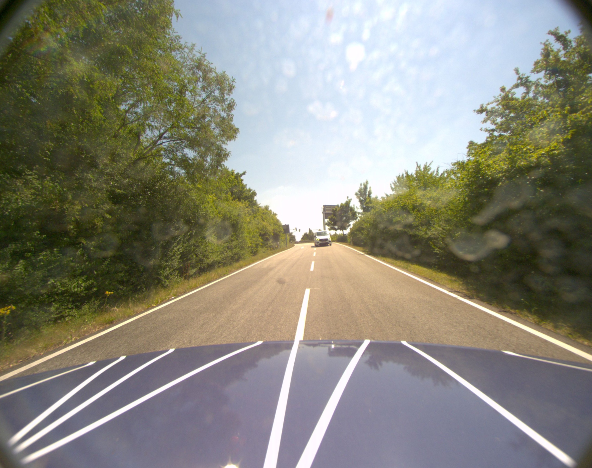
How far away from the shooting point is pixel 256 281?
791 centimetres

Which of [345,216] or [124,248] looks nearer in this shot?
[124,248]

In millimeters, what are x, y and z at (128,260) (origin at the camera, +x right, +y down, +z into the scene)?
(-5139, 732, 6348)

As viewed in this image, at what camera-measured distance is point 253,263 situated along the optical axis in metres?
13.0

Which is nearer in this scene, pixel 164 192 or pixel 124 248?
pixel 124 248

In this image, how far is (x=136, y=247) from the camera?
22.2 feet

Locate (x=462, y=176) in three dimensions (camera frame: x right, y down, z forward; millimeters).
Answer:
(5386, -1949, 6786)

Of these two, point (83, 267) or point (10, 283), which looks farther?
point (83, 267)

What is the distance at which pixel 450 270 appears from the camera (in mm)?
8339

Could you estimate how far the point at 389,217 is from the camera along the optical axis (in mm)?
14106

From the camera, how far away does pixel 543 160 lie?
13.3 ft

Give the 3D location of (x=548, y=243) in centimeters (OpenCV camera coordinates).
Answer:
(629, 19, 519)

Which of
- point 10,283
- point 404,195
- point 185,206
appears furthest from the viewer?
point 404,195

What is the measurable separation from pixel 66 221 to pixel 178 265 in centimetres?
372

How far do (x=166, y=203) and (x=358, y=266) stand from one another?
8.44 meters

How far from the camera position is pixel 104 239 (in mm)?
5552

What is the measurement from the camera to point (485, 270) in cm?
619

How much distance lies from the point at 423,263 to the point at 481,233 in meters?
4.40

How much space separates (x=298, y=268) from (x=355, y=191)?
21.5 metres

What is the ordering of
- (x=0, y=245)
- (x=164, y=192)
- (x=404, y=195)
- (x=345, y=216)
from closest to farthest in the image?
(x=0, y=245) < (x=164, y=192) < (x=404, y=195) < (x=345, y=216)

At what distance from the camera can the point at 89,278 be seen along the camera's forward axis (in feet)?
17.1

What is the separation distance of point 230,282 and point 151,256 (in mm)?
2749

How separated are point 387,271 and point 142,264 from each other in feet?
28.8
